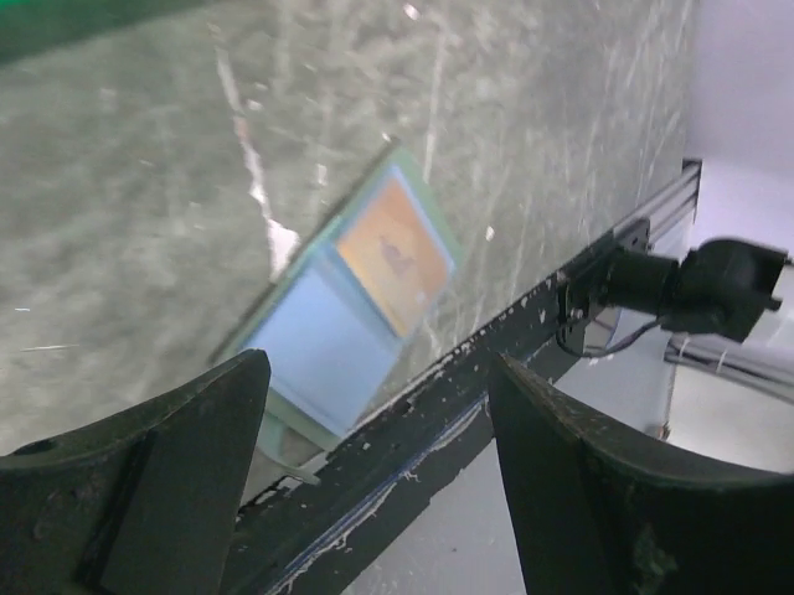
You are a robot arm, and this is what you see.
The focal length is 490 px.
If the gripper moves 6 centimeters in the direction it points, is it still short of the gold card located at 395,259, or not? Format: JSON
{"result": true}
